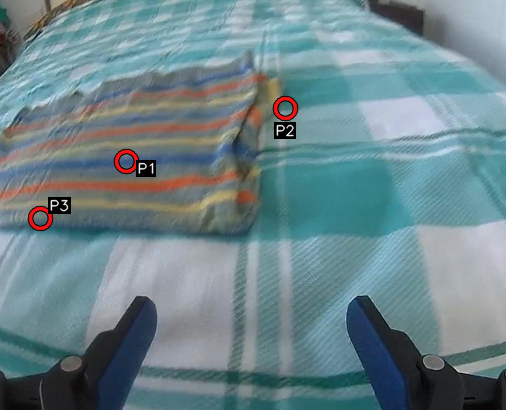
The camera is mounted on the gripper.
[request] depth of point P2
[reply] 289 millimetres
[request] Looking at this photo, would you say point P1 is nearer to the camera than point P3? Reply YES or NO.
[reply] NO
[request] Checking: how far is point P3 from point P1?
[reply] 83 millimetres
